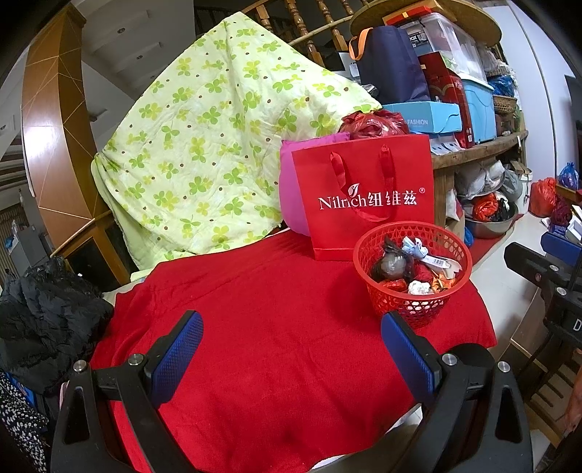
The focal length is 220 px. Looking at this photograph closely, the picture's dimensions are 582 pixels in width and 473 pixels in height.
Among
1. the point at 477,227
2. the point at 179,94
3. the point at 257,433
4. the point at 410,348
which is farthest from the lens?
the point at 477,227

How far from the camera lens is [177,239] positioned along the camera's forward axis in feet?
3.255

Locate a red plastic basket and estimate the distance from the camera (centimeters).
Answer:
(451,251), 38.3 centimeters

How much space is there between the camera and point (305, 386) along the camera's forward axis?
347 millimetres

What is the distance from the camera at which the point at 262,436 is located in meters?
0.280

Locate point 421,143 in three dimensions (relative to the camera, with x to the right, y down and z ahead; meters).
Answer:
(0.292, -0.236, 0.395)

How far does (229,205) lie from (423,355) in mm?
1141

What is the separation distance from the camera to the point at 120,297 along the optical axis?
0.756 metres

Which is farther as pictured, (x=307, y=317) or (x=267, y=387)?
(x=307, y=317)

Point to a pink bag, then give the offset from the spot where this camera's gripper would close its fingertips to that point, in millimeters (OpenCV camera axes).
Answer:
(291, 196), offset (4, -227, 673)

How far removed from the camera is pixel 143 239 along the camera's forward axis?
1065 mm

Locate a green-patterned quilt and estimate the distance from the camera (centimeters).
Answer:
[218,145], 105.6 centimeters

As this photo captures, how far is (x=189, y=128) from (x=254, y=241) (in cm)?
71.7

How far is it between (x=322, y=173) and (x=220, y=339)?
49.6 centimetres

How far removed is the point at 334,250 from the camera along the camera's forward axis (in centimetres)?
63.7

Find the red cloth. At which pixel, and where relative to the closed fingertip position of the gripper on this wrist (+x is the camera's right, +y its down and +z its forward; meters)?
[273,309], offset (-0.044, 0.120, 0.431)

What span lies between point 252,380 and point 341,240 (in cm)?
42.5

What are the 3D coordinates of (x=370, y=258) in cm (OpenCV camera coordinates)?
(17.7, 2.0, 47.0)

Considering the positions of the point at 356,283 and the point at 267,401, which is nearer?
the point at 267,401

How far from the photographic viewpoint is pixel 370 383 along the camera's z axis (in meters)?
0.320

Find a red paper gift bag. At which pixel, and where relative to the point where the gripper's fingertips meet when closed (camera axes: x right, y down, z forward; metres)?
(367, 196), offset (0.192, -0.165, 0.393)

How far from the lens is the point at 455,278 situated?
33.9 cm
